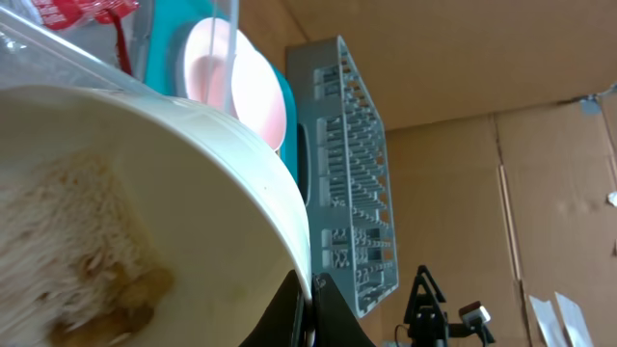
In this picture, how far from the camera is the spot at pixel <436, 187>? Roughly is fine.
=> ~1.13 m
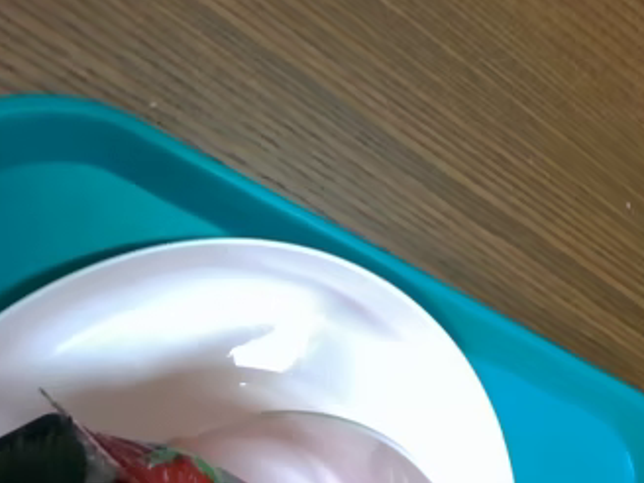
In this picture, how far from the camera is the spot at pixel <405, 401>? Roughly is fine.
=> ~0.19 m
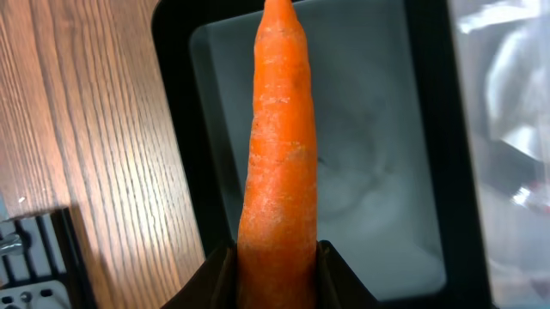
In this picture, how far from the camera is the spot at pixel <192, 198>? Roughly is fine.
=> ~0.19 m
